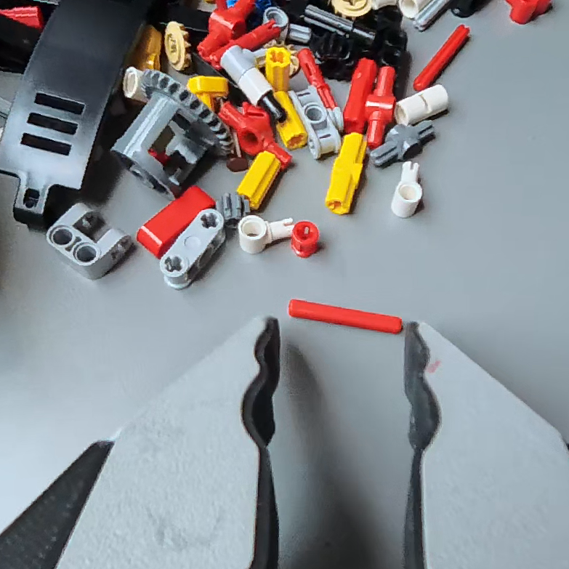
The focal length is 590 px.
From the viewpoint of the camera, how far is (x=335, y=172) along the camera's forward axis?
0.177 metres

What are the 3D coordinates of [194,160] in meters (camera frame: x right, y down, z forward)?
(-0.024, -0.033, 0.178)

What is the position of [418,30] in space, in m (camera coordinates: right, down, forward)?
(0.047, -0.084, 0.211)

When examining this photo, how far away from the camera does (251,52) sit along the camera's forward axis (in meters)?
0.185

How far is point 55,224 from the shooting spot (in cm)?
16.7

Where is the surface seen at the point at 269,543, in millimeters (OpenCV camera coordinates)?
(-2, 34, 73)

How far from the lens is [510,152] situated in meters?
0.191

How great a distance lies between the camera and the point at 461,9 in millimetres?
213

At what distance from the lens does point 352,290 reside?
0.168 metres

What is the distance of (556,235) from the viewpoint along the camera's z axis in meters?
0.178

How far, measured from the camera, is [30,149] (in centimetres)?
17.2

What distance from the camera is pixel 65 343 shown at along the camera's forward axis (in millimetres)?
160
